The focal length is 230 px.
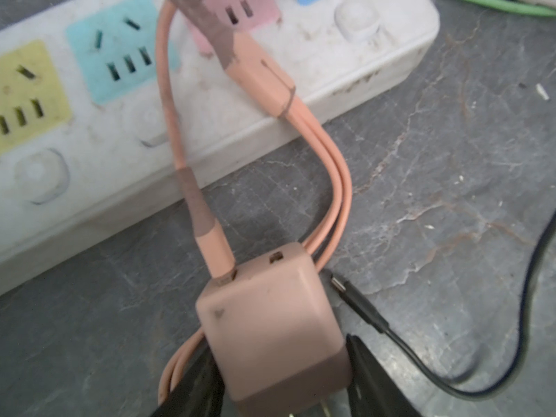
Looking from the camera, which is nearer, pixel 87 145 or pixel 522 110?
pixel 87 145

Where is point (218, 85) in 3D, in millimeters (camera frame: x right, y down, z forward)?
(-22, -42, 87)

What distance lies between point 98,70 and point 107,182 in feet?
0.132

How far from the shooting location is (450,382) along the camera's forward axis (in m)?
0.097

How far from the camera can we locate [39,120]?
0.087m

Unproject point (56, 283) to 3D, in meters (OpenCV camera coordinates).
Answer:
(-0.099, 0.032, 0.108)

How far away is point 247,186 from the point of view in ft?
0.367

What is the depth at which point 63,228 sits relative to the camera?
8.2cm

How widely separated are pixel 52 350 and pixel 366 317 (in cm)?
13.7

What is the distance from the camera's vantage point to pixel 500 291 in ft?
0.334

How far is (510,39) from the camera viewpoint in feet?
0.392

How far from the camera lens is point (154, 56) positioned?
89 millimetres

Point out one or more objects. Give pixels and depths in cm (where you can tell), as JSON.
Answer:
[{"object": "white power strip", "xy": [371, 61], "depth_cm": 8.8}, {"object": "pink plug", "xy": [274, 325], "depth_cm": 7.4}, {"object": "black cable", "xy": [523, 341]}]

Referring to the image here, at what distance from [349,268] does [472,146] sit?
84 millimetres

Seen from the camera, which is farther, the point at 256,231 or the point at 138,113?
the point at 256,231

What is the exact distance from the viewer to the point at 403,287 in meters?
0.103
